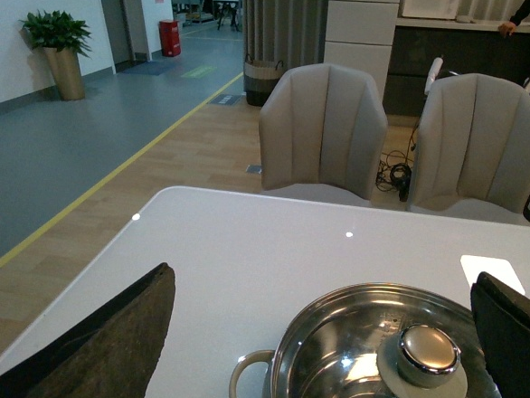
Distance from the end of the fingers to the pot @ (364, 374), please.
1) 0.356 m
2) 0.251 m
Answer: 1
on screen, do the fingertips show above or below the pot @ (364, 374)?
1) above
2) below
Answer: 1
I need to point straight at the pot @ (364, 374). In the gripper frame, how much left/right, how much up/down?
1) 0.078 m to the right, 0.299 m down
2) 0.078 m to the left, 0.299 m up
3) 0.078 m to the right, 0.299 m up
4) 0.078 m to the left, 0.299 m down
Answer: 1
